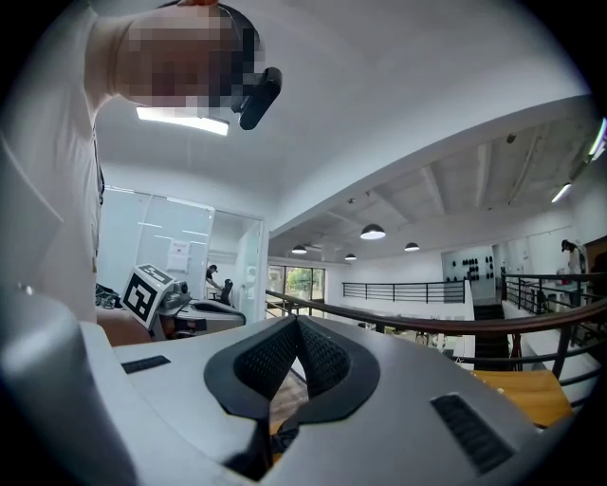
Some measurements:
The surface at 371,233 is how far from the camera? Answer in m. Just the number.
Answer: 2.72
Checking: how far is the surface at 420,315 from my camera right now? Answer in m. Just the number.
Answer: 4.38
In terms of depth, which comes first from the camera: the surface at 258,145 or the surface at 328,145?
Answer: surface at 328,145
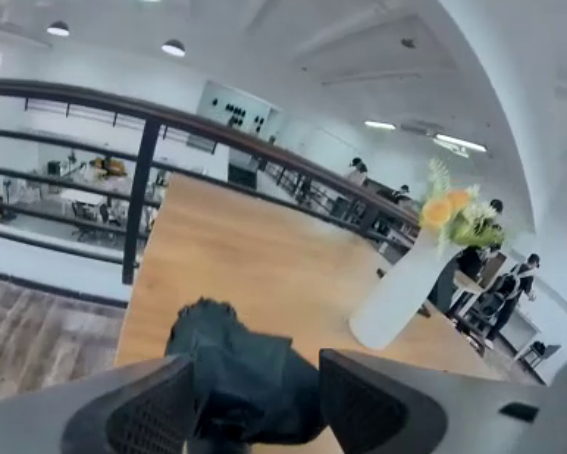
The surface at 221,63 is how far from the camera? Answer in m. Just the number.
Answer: 5.09
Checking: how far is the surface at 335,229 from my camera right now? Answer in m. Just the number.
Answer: 1.04
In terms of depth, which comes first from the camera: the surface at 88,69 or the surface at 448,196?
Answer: surface at 448,196
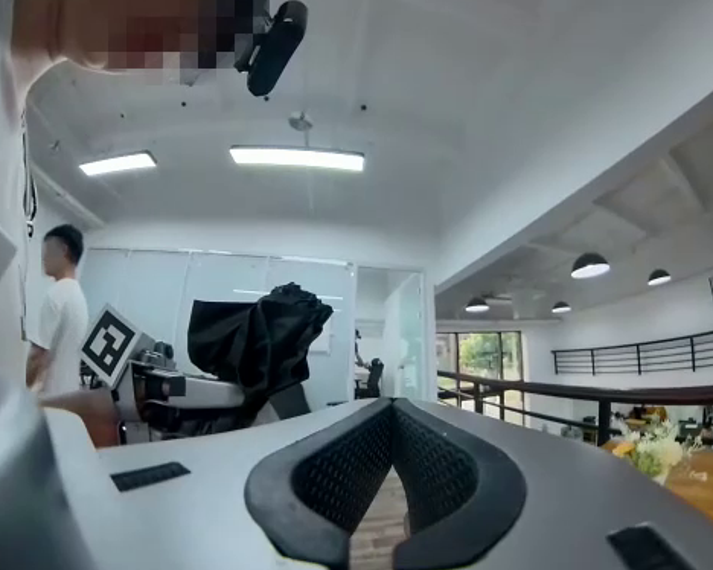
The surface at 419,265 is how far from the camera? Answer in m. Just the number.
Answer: 2.98
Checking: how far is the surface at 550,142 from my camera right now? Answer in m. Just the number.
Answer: 1.06
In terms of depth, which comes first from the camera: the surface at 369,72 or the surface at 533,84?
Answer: surface at 533,84
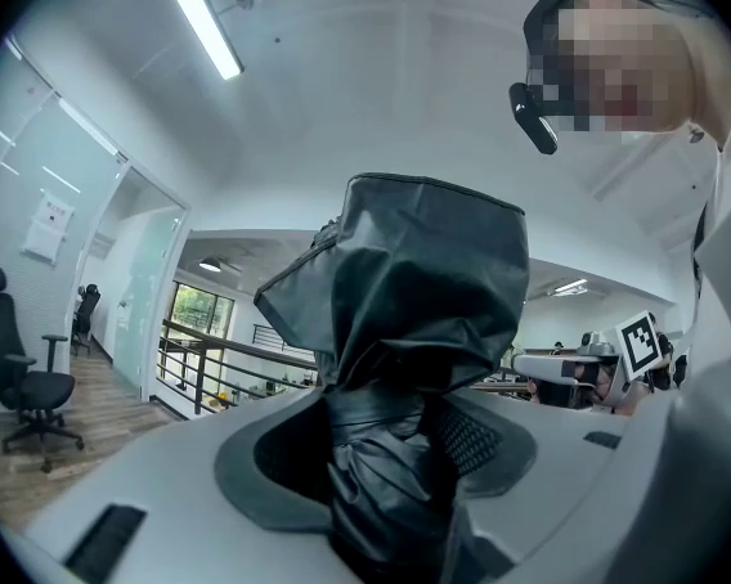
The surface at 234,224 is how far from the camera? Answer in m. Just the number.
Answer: 1.86
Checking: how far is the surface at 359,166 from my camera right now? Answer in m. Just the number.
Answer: 1.89
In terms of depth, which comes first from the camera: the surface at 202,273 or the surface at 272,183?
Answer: surface at 272,183
